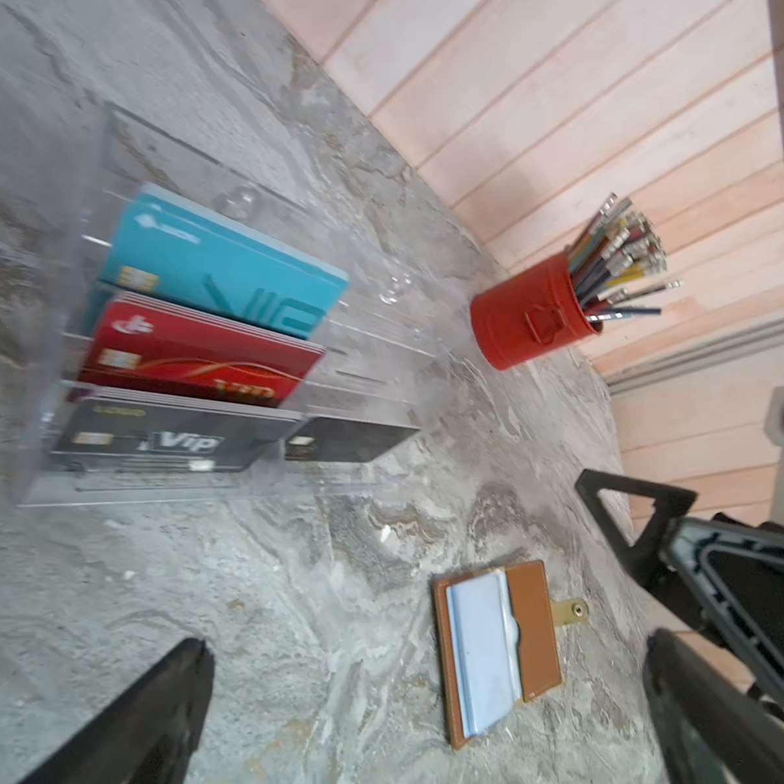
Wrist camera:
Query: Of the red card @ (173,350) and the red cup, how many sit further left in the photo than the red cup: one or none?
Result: one
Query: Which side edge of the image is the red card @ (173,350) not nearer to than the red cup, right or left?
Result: right
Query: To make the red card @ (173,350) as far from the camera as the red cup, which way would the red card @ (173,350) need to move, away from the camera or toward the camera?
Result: away from the camera
